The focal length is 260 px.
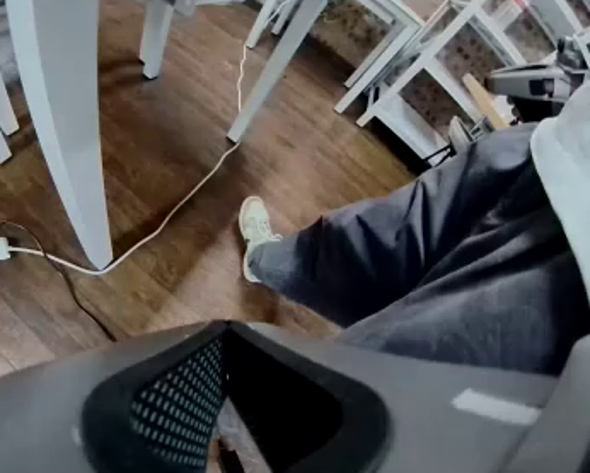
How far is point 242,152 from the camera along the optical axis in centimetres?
111.5

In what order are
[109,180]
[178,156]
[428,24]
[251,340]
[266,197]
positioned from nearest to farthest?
[251,340]
[109,180]
[178,156]
[266,197]
[428,24]

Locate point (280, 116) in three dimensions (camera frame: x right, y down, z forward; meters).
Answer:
(-0.060, -0.664, 1.354)

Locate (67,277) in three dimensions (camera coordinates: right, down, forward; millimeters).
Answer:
(-641, 147, 567)

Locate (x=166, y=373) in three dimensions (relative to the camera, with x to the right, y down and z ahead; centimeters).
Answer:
(-3.6, 4.3, 6.8)

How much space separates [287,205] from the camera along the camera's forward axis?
1158 mm

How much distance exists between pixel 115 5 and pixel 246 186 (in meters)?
1.533

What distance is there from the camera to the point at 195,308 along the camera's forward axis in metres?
0.782

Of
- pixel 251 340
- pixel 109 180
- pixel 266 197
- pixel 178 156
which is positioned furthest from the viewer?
pixel 266 197

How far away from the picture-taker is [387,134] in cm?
202.3

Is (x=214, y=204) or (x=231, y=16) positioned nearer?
(x=214, y=204)

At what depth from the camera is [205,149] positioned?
3.292 ft

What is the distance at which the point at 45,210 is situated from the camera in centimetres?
56.3

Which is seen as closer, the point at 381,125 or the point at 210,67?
the point at 210,67

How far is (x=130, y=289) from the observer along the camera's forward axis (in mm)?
675

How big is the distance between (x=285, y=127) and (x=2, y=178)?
1.321m

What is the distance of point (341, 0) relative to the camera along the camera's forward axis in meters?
1.671

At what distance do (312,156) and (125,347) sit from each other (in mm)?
1400

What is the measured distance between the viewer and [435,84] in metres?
2.030

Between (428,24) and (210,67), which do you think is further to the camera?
(428,24)

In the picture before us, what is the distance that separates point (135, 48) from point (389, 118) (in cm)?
178.5

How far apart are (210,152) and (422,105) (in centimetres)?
213.6

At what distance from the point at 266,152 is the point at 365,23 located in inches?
65.64
